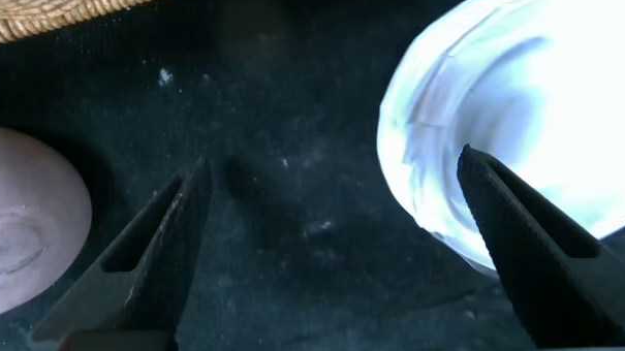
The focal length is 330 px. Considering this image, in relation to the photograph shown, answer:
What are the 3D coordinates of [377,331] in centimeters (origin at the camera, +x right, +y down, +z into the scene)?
(3.4, 8.3, 17.7)

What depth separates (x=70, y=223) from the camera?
0.121 meters

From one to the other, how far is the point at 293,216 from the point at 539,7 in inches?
4.75

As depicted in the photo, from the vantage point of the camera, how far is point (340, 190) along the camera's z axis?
0.147 m

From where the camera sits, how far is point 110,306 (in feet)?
0.213

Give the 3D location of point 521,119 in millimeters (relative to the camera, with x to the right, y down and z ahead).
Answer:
(79, -21, 127)

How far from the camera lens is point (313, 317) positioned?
0.171 m

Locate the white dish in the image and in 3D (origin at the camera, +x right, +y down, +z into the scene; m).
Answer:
(521, 124), at (0.080, -0.020, 0.128)

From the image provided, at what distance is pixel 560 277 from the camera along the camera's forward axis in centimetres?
7.1

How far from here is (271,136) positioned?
0.449ft

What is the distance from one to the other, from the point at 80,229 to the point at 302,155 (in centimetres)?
9.1

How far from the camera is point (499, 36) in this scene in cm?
11.7

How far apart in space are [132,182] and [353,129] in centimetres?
9.6

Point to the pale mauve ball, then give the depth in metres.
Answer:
(25,227), 0.106 metres

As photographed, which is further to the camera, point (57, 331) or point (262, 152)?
point (262, 152)

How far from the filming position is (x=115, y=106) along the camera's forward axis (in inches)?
5.08

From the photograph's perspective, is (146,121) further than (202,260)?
No

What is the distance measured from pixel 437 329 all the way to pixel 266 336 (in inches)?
3.60
